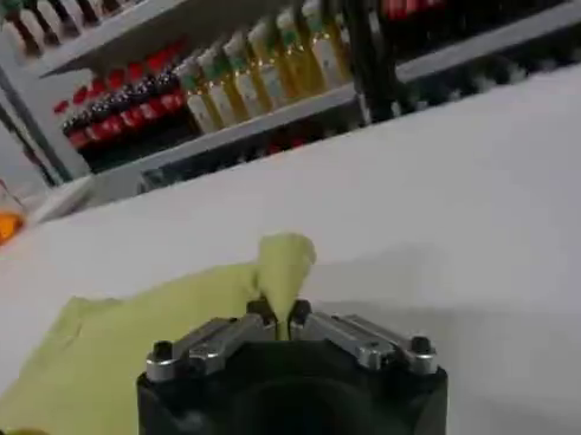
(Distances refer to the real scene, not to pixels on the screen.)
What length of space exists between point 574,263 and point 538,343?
6.0 centimetres

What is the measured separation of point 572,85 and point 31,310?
1.992 feet

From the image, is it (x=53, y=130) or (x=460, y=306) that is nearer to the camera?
(x=460, y=306)

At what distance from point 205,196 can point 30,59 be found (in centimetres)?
97.7

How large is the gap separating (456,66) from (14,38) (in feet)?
4.02

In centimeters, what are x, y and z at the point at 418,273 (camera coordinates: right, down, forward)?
(8.1, 3.6, 25.4)

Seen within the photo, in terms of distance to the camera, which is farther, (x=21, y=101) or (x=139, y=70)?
(x=21, y=101)

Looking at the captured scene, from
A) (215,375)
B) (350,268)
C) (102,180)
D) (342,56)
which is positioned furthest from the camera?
(102,180)

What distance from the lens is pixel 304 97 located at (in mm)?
1015

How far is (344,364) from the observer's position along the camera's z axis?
14.3 cm

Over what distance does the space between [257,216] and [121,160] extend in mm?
934

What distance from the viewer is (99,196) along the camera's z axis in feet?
3.22

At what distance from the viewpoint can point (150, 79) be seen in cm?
106.4

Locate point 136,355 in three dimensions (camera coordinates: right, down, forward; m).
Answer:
(-0.111, 0.099, 0.273)

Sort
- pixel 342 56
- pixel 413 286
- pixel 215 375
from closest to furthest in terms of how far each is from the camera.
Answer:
pixel 215 375 < pixel 413 286 < pixel 342 56

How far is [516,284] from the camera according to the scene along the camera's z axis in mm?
220

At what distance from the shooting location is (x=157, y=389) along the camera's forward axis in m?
0.13

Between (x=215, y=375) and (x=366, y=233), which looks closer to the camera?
(x=215, y=375)

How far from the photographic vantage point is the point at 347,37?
0.83 meters

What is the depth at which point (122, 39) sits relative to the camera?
1.28 meters

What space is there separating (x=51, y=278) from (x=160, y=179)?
98.4 centimetres

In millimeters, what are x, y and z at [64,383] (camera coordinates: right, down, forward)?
(-163, 119, 269)

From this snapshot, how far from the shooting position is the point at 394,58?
36.17 inches
